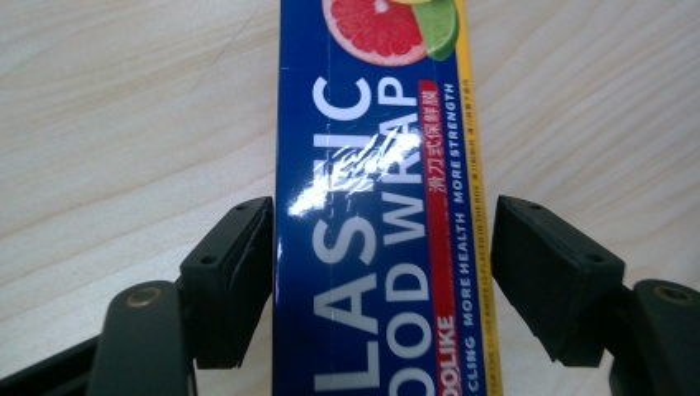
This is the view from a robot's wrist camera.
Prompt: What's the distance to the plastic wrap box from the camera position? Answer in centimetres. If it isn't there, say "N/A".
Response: 7.4 cm

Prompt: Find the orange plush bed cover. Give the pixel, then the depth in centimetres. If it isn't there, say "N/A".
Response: N/A

